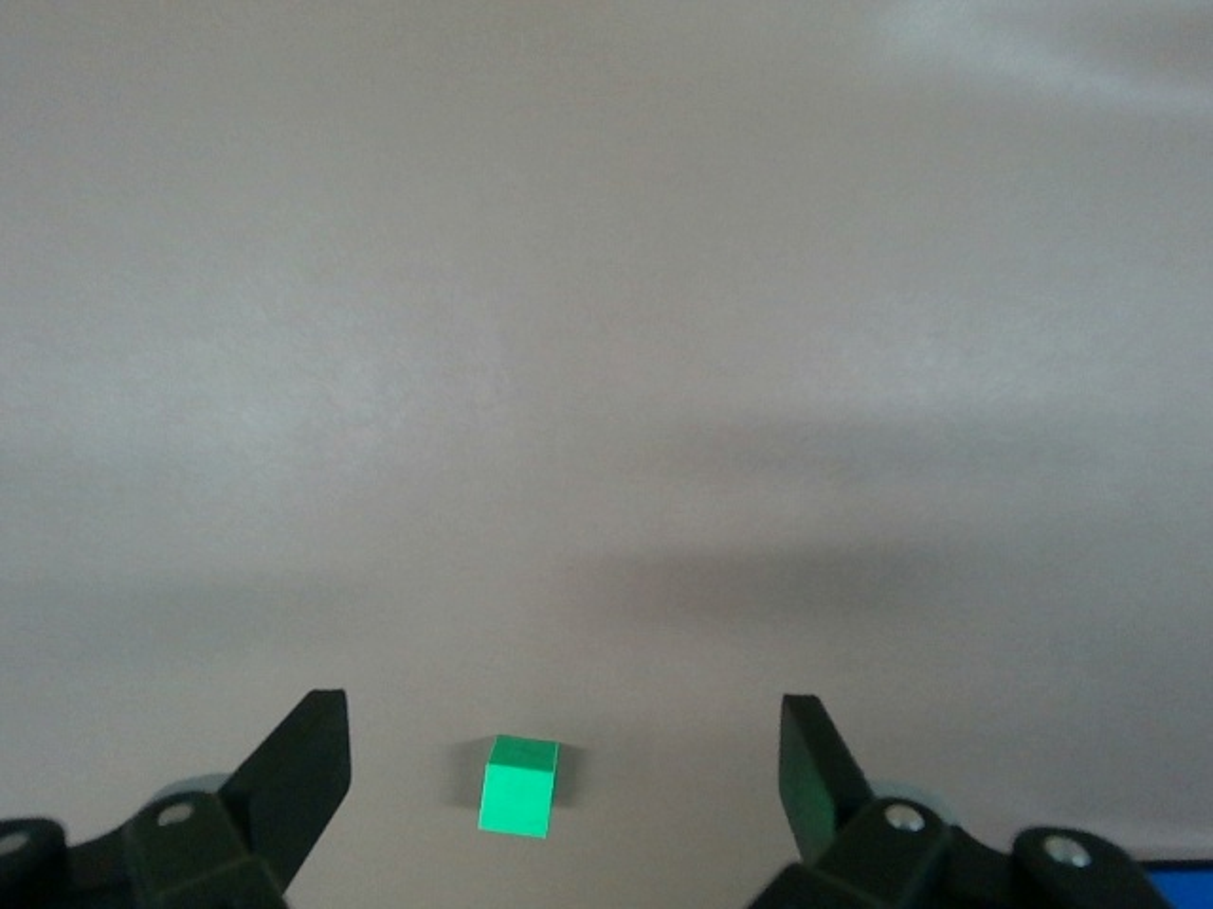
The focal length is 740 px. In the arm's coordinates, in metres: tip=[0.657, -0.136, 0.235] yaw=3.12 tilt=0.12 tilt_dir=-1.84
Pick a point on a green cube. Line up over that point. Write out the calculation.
Green cube: at (520, 775)
Going straight down, the gripper lands at: (582, 590)
Gap right in the picture ≈ -0.032 m
Gap up in the picture ≈ -0.088 m
Picture right, in the arm's axes = (cos(yaw), sin(yaw)) = (cos(3.12), sin(3.12)) = (-1.000, 0.022)
Picture up, in the arm's axes = (-sin(yaw), cos(yaw)) = (-0.022, -1.000)
Move = gap right × picture right + gap up × picture up = -0.032 × (-1.000, 0.022) + (-0.088) × (-0.022, -1.000) = (0.034, 0.087) m
Goal = tip + move = (0.657, -0.136) + (0.034, 0.087) = (0.691, -0.049) m
Length of the move = √(0.034² + 0.087²) = 0.093 m
Lined up before moving (within 0.02 m)? 0.093 ≥ 0.02, so no
